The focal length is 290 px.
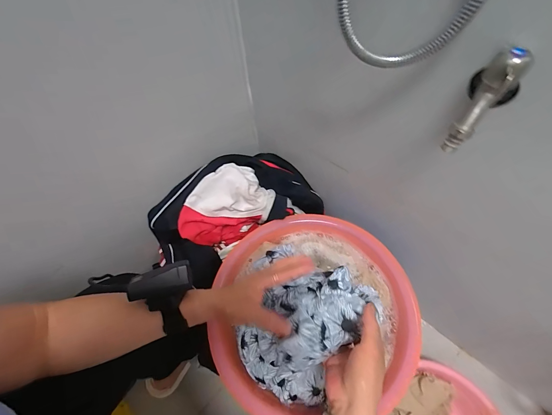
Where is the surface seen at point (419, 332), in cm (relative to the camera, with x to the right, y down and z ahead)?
(22.3, 19.4, 44.5)

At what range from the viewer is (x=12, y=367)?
266 millimetres

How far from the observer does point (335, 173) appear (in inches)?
22.65

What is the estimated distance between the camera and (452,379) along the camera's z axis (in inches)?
24.36

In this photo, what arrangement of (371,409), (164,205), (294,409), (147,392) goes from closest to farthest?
(371,409), (294,409), (164,205), (147,392)

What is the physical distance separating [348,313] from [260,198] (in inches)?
11.11

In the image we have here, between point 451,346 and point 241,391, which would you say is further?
point 451,346

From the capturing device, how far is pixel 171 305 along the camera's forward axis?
0.333 meters

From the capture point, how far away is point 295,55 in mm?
553

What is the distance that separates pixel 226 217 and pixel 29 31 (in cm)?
36.9

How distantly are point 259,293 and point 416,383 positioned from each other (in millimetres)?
493

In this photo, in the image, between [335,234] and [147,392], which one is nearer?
[335,234]

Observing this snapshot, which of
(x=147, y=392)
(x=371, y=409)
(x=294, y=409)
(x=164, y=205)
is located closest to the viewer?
(x=371, y=409)

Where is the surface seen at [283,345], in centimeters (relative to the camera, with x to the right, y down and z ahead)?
(0.9, 16.9, 35.2)

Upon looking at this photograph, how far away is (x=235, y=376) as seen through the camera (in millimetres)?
456

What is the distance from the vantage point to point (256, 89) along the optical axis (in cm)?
60.0

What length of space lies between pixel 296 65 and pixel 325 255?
378 millimetres

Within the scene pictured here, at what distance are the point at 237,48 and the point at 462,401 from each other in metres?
0.896

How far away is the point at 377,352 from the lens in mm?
309

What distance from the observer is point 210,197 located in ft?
1.785

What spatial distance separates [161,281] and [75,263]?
14.71 inches

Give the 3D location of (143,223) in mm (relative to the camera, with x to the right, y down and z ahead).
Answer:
(-278, 34, 601)
